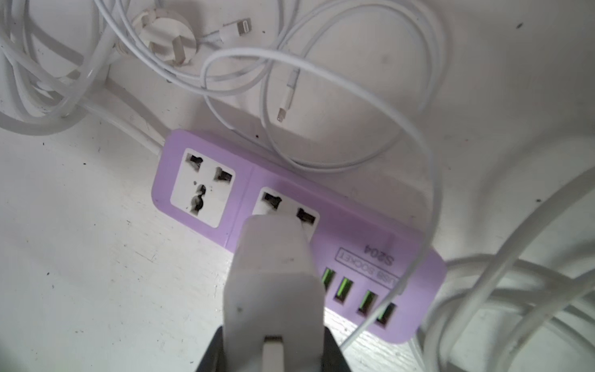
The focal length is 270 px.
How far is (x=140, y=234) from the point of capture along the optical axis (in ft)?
0.646

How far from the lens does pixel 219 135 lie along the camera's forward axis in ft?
0.567

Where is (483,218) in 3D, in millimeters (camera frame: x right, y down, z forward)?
(96, 16, 151)

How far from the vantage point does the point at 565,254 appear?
0.475ft

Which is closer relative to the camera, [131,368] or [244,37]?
[244,37]

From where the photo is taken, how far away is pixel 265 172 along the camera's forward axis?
14.3cm

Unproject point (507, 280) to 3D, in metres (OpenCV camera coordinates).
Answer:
(0.107, 0.046, 0.150)

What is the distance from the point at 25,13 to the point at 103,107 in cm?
10.7

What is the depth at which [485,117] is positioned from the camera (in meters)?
0.146

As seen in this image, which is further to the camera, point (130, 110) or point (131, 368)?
point (131, 368)

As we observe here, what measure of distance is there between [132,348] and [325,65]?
24.8cm

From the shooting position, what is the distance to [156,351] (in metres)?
0.206

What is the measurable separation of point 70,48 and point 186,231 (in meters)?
0.160

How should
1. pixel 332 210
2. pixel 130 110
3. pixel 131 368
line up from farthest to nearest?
pixel 131 368
pixel 130 110
pixel 332 210

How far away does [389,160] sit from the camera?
15.7cm

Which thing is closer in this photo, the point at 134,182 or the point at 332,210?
the point at 332,210

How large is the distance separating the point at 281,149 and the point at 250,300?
0.109 meters

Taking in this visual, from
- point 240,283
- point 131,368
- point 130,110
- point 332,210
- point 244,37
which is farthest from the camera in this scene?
point 131,368

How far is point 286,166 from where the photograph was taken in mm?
170

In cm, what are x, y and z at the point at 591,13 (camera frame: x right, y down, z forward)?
(13.1, -7.3, 13.4)

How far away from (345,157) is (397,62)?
0.054 metres

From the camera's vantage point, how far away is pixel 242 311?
0.073 metres

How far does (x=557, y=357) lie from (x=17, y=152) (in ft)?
1.300
